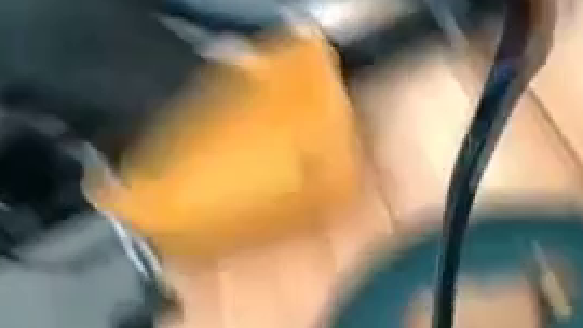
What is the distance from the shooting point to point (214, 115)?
621 millimetres

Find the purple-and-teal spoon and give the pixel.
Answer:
(514, 7)

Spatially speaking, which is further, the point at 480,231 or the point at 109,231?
the point at 109,231

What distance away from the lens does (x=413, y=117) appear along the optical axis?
1.920 ft

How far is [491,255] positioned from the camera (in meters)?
0.412

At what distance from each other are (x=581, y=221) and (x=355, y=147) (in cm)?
19.8

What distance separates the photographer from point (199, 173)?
59.9 cm

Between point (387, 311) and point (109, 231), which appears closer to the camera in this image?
point (387, 311)

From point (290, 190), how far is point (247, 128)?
0.126 metres

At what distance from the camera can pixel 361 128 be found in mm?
606

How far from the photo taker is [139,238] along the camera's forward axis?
0.612 metres

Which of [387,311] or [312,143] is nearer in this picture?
[387,311]

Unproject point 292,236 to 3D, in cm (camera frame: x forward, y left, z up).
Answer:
(54.4, -0.2, -5.7)

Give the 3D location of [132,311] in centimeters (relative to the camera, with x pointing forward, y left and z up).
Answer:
(56.0, 12.4, -11.8)

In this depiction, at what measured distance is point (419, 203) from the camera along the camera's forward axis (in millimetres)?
504

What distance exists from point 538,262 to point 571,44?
23.7 cm

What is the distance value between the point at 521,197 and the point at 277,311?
0.188m

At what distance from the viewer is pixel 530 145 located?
497 millimetres
